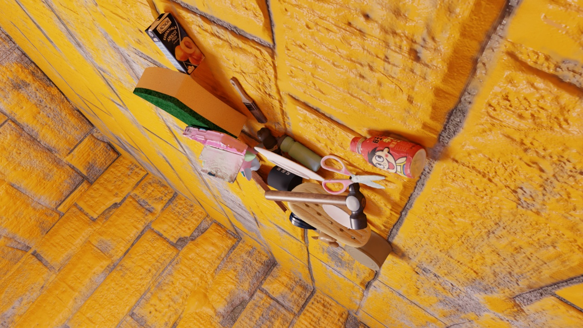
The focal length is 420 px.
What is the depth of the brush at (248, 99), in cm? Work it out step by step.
Edges: (230, 78), (265, 123)
Physical span across the line of sight ≈ 13.7 cm
Span in pixels = √((265 - 230)² + (123 - 78)²) = 57 px
Depth = focal length · physical span / span in pixels = 420 · 13.7 / 57 = 100.9 cm
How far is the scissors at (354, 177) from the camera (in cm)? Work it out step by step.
Edges: (321, 182), (385, 178)
Physical span across the line of sight ≈ 14.4 cm
Span in pixels = √((385 - 321)² + (182 - 178)²) = 64 px
Depth = focal length · physical span / span in pixels = 420 · 14.4 / 64 = 94.5 cm
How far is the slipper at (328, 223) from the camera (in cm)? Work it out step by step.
Edges: (293, 189), (365, 244)
Physical span across the line of sight ≈ 26.1 cm
Span in pixels = √((365 - 293)² + (244 - 189)²) = 91 px
Depth = focal length · physical span / span in pixels = 420 · 26.1 / 91 = 120.5 cm
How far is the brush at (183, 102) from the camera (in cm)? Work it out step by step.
Edges: (142, 73), (240, 131)
Physical span across the line of sight ≈ 29.7 cm
Span in pixels = √((240 - 142)² + (131 - 73)²) = 114 px
Depth = focal length · physical span / span in pixels = 420 · 29.7 / 114 = 109.4 cm
